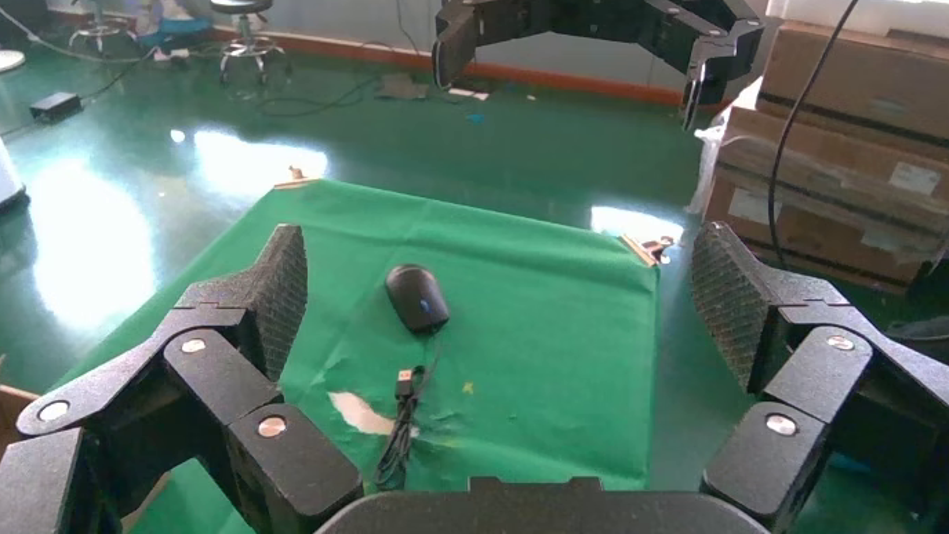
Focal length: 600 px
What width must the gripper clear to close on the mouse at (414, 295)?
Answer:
approximately 5.8 cm
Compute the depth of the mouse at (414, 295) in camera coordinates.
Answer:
approximately 68.5 cm
